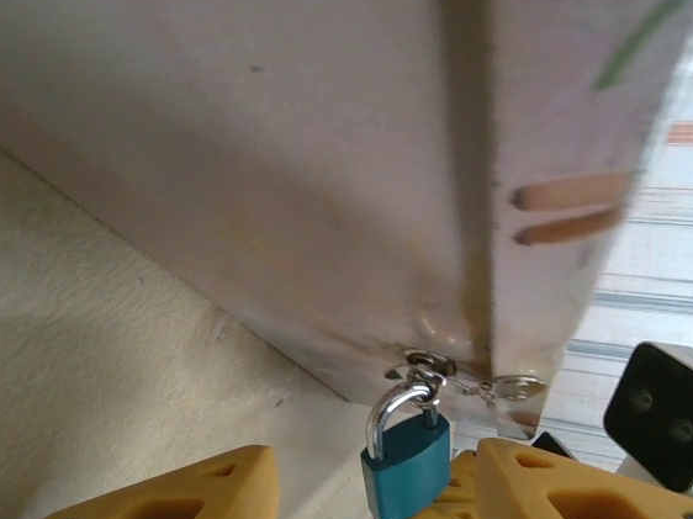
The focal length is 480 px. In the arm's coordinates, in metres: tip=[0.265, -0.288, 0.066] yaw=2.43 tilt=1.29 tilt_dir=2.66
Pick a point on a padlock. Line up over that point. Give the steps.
Padlock: pixel (406, 456)
Where the gripper would land: (150, 427)
Error right in the picture ≈ 0.025 m
Error up in the picture ≈ -0.014 m
Picture right, in the arm's axes = (cos(yaw), sin(yaw)) = (cos(2.43), sin(2.43)) = (-0.757, 0.653)
Picture up, in the arm's axes = (-sin(yaw), cos(yaw)) = (-0.653, -0.757)
Move = error right × picture right + error up × picture up = 0.025 × (-0.757, 0.653) + (-0.014) × (-0.653, -0.757) = (-0.010, 0.027) m
New position = tip + move = (0.265, -0.288) + (-0.010, 0.027) = (0.255, -0.261) m
Length of the move = √((-0.010)² + 0.027²) = 0.029 m
Lined up to begin with (within 0.02 m)? 0.029 ≥ 0.02, so no
